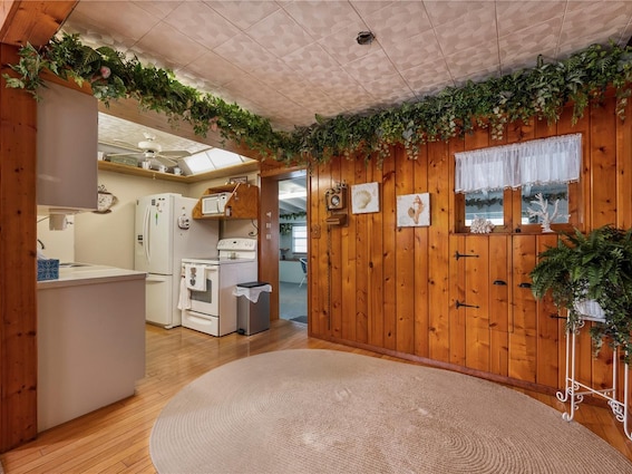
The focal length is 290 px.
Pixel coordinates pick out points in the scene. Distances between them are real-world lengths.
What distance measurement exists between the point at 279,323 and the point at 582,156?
3912 millimetres

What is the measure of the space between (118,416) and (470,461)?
2.32 m

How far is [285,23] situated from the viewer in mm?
1817

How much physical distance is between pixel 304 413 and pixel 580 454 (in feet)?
5.46

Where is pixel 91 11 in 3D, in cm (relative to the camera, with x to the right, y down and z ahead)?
(-133, -134, 174)

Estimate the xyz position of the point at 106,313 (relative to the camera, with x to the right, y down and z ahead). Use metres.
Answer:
(-1.56, 0.57, 2.18)

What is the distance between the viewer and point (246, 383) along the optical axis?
8.20 feet

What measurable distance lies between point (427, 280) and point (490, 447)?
1.50 m

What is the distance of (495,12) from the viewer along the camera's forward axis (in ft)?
5.59

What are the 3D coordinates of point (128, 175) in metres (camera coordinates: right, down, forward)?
(-3.03, -0.99, 4.73)

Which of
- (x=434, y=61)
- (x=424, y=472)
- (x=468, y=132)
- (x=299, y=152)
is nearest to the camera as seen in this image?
(x=424, y=472)

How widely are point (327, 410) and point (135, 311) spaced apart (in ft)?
5.54

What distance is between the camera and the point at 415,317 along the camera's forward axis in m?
3.03

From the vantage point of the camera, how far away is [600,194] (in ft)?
7.06

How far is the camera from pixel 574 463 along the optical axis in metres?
1.58

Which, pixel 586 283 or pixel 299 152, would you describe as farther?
pixel 299 152

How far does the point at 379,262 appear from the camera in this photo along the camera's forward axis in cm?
328

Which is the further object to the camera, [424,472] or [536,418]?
[536,418]

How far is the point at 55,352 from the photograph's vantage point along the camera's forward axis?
195cm

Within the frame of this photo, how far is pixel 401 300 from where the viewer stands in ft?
10.2

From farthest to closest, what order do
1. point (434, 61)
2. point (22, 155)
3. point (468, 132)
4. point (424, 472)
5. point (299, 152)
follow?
1. point (299, 152)
2. point (468, 132)
3. point (434, 61)
4. point (22, 155)
5. point (424, 472)

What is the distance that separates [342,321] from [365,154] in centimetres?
202

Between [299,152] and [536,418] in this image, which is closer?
[536,418]
